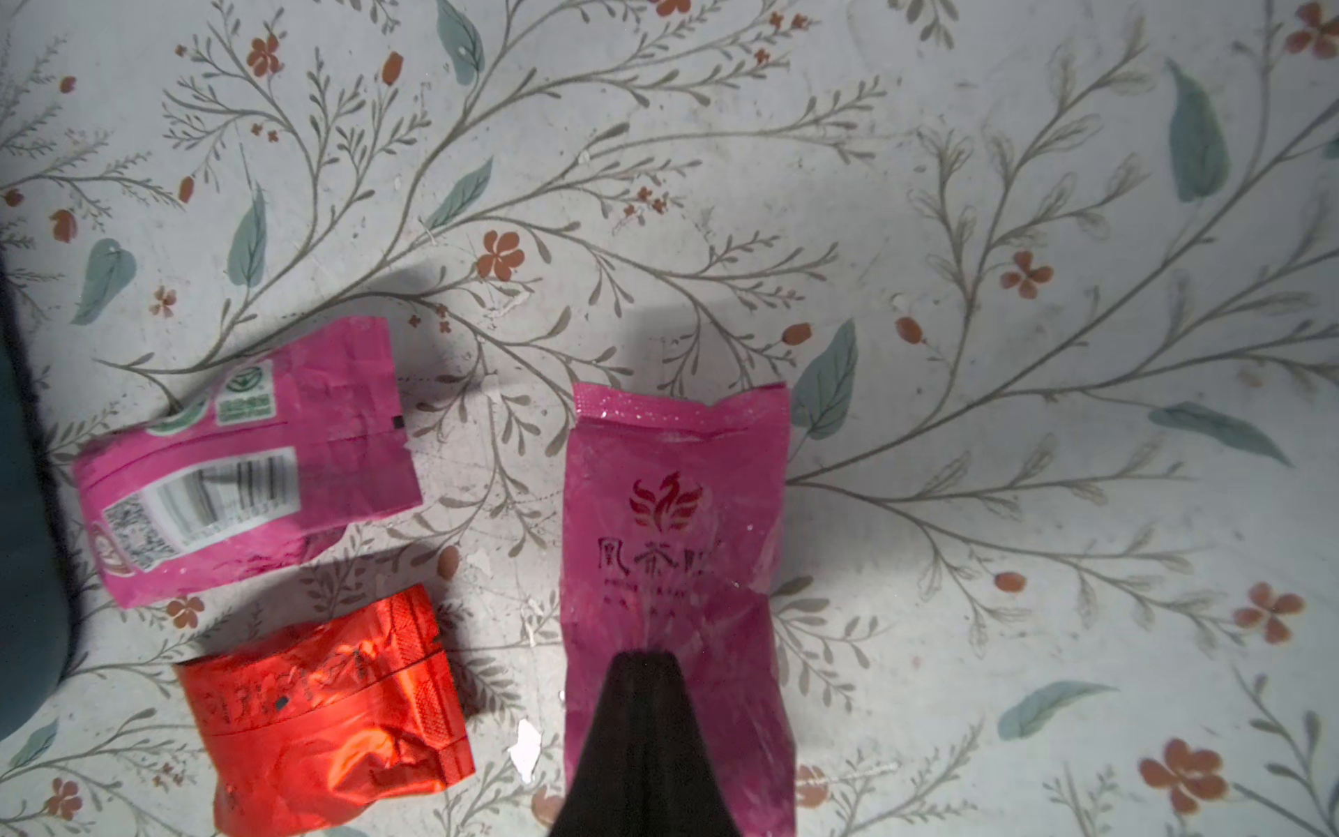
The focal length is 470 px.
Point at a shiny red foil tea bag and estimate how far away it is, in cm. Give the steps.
Position in the image: (328, 710)
Opposite edges: (212, 758), (453, 680)
Size in the image = sqrt((453 - 212)^2 + (758 - 680)^2) = 253 px
Actual size ≈ 7.6 cm
Distance = focal length * actual size / size in the image = 470 * 7.6 / 253 = 14.1 cm
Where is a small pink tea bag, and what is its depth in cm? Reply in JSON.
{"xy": [220, 492], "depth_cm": 10.5}
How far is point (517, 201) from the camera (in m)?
0.15
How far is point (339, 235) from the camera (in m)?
0.16
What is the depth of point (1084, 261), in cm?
13.1
